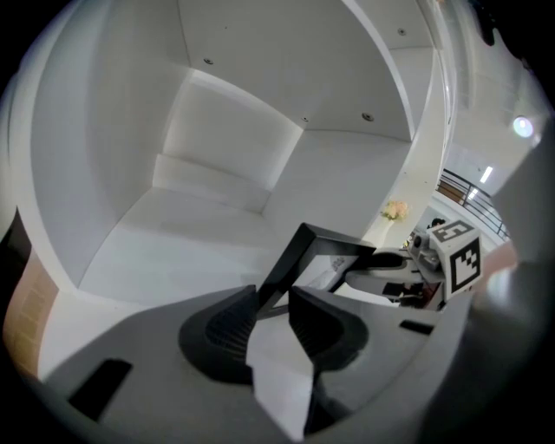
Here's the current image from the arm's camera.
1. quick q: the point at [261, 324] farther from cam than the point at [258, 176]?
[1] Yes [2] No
[2]
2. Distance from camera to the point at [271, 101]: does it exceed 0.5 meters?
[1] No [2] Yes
[1]
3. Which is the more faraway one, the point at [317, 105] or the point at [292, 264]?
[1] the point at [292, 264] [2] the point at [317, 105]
[2]
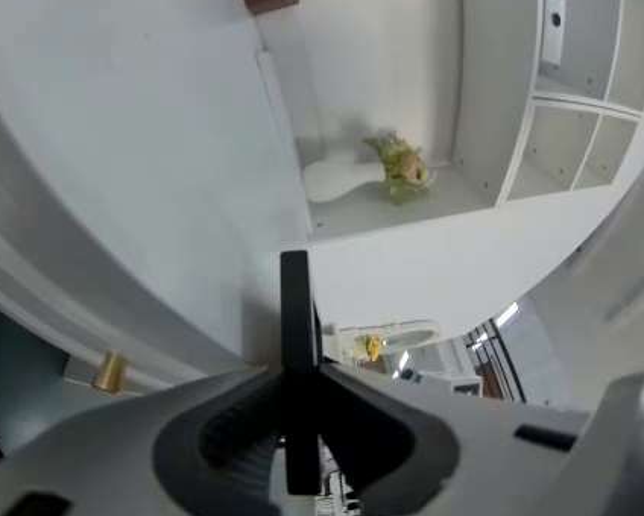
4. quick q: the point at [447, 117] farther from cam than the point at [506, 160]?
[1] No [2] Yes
[2]
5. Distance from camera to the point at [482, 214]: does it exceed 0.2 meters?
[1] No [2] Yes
[2]
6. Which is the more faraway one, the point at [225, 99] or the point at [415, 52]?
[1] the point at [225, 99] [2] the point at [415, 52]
[2]
